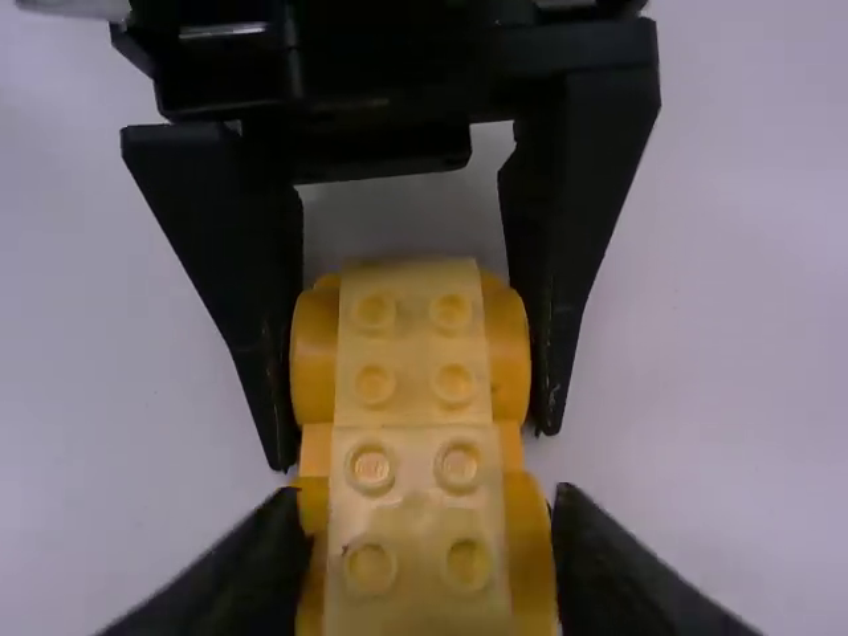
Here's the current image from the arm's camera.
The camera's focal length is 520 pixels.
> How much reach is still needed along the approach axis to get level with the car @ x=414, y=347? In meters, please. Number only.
0.026
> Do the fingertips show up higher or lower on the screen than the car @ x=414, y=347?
lower
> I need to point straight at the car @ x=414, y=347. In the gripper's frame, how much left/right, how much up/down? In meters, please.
left by 0.003, then up by 0.021
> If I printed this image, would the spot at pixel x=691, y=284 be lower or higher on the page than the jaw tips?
higher
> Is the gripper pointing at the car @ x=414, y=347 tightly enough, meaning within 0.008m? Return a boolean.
false
